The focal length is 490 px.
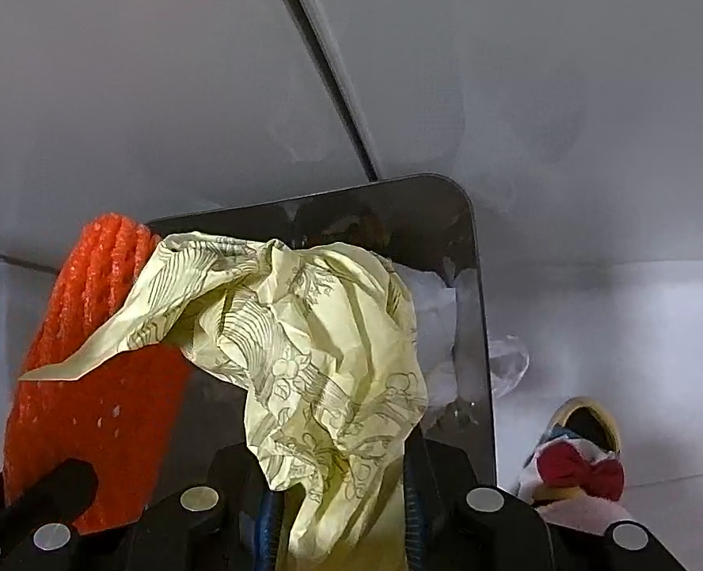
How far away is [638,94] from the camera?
0.13 metres

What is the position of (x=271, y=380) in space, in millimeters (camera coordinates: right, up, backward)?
(-16, -19, -94)

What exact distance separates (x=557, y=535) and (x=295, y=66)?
13.4 centimetres

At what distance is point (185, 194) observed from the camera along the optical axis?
0.795 ft

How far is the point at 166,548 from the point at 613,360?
0.54 m

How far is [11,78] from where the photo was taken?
0.11 metres

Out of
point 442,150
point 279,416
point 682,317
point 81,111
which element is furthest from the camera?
point 682,317

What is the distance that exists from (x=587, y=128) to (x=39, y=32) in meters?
0.18

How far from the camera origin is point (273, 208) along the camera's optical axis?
25.6 cm

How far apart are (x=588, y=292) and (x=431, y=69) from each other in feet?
1.45

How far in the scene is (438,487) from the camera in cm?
8.2

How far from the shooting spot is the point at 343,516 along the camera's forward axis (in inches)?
3.37

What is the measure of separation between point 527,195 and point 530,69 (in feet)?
0.42

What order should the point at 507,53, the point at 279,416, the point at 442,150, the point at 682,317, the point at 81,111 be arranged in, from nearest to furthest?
the point at 279,416 < the point at 507,53 < the point at 81,111 < the point at 442,150 < the point at 682,317

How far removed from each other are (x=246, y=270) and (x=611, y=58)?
0.386 feet

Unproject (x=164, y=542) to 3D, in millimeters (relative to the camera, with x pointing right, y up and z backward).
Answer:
(-28, -38, -61)

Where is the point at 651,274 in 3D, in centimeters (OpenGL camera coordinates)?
(34.4, 1.4, -48.3)

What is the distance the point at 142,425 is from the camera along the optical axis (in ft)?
0.52

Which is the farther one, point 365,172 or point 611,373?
point 611,373

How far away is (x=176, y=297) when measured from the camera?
0.10 metres

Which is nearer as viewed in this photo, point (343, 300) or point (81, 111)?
point (343, 300)

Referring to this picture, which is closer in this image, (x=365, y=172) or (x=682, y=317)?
(x=365, y=172)

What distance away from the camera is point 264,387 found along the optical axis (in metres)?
0.09
